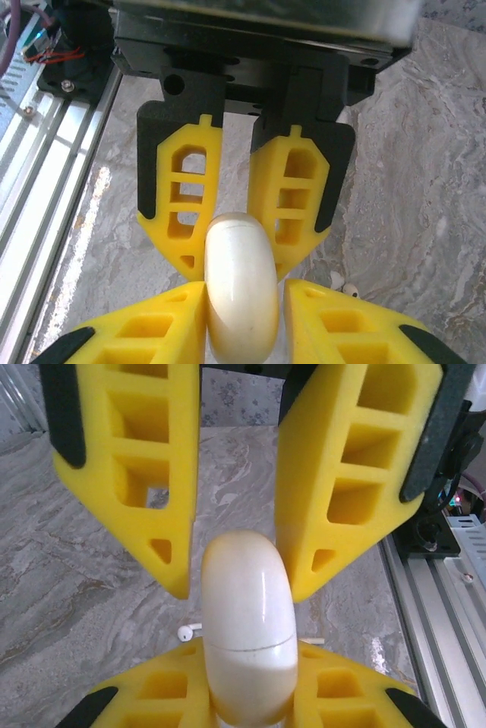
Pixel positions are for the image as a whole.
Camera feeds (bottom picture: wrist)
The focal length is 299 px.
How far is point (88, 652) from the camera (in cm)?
30.7
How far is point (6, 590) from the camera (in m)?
0.366
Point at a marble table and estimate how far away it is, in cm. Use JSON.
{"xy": [77, 592], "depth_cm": 35.8}
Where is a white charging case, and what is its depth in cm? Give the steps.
Location: (247, 592)
Endpoints: (203, 631), (296, 625)
Size in pixels = √((296 - 203)² + (631 - 625)²) = 93 px
True size ≈ 1.9 cm
Distance = focal length × true size / size in pixels = 299 × 1.9 / 93 = 6.1 cm
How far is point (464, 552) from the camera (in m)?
0.361
